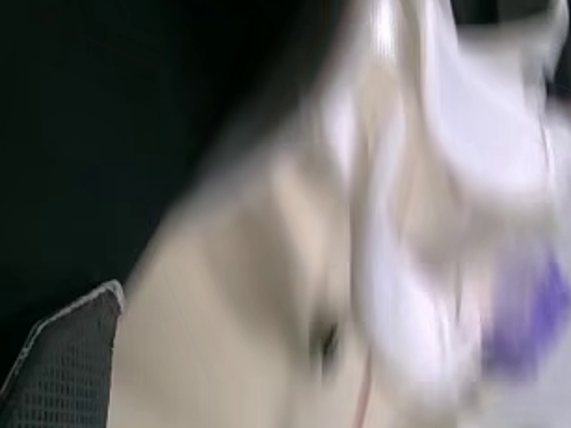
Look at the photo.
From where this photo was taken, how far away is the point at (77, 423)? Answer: Somewhere near 85 mm.
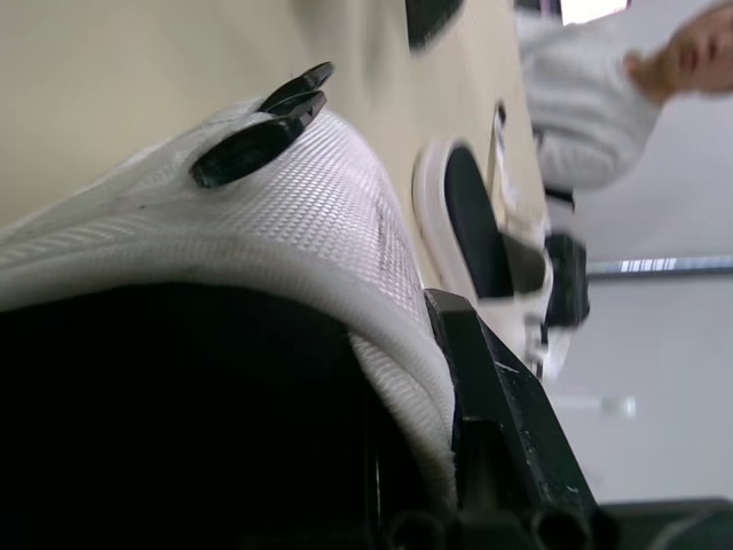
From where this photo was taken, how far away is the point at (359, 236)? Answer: Somewhere near 63 mm.
